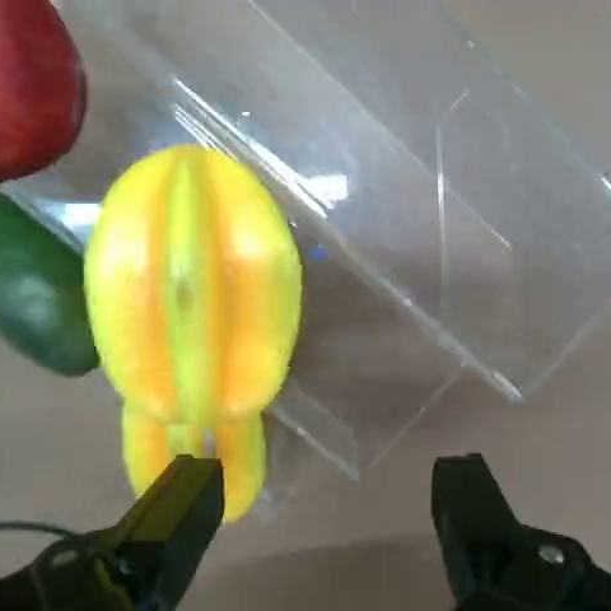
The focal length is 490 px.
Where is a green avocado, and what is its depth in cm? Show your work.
Location: (29, 276)
Opposite edges: (17, 205), (43, 366)
Size in the image = sqrt((43 - 17)^2 + (366 - 205)^2) = 163 px
Real size: about 7.7 cm
Depth = focal length * real size / size in the image = 490 * 7.7 / 163 = 23.1 cm
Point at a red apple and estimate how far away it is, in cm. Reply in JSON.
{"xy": [18, 75], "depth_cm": 14.9}
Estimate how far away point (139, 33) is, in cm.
28.4
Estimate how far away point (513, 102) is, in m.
0.300
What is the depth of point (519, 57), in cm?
29.6
